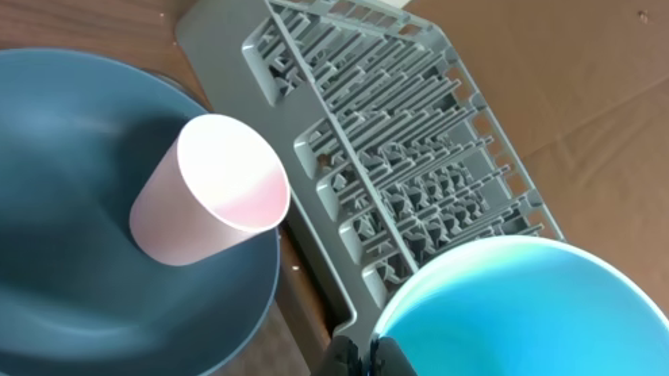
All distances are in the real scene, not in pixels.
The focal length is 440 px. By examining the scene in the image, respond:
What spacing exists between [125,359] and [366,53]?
0.453 m

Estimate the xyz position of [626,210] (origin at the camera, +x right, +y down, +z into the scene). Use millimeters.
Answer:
(555, 42, 798)

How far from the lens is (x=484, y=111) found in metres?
0.739

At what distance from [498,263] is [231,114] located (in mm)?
319

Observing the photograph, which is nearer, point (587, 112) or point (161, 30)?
point (161, 30)

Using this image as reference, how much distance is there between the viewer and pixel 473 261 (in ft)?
0.375

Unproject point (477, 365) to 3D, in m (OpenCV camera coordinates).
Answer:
(0.048, 0.060, 0.142)

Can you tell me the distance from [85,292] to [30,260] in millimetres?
32

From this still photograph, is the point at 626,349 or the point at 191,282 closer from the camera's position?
the point at 626,349

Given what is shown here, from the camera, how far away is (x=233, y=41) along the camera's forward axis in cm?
38.2

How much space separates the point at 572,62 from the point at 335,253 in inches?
27.42

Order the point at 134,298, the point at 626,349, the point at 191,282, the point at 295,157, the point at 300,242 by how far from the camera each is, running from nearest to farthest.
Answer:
1. the point at 626,349
2. the point at 134,298
3. the point at 191,282
4. the point at 295,157
5. the point at 300,242

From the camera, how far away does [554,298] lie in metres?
0.120

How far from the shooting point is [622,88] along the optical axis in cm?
77.4

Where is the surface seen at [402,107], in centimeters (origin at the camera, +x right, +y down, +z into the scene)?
(10.3, -12.1, 66.4)

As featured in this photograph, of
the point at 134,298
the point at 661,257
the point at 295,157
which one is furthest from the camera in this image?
the point at 661,257

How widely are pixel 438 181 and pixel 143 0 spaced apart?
425 mm

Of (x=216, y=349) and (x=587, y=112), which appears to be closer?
(x=216, y=349)

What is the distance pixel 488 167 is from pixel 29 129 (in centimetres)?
64.0

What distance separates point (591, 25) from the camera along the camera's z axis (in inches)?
30.78

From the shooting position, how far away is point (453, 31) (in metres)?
0.906

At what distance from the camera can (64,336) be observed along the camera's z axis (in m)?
0.233

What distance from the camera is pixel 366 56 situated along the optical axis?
22.51 inches
